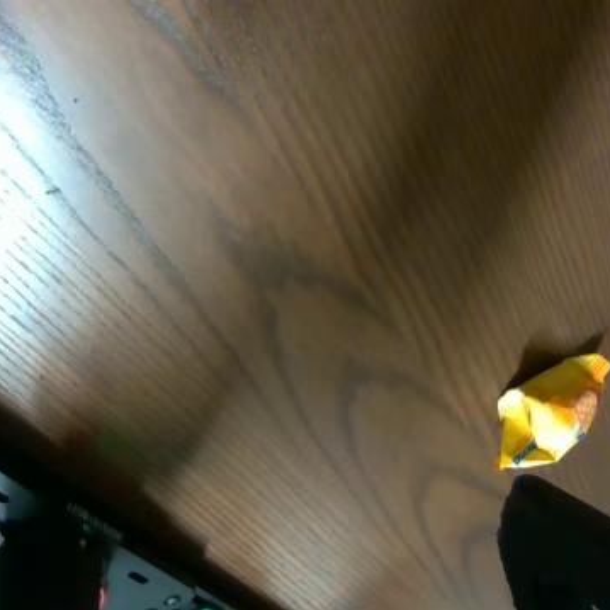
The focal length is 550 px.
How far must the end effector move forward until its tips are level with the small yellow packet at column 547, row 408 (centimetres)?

approximately 19.6 centimetres

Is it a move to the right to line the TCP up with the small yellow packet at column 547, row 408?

yes

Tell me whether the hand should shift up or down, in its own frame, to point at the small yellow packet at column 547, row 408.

down

